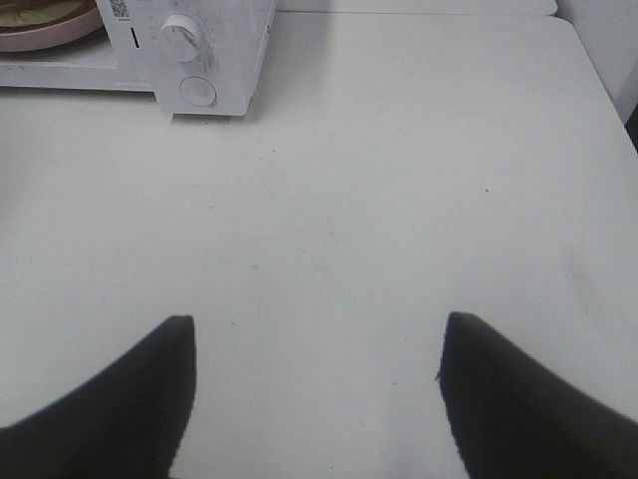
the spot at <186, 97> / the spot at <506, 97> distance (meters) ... 0.359
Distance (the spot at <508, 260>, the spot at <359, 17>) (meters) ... 0.426
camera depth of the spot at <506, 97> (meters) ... 0.580
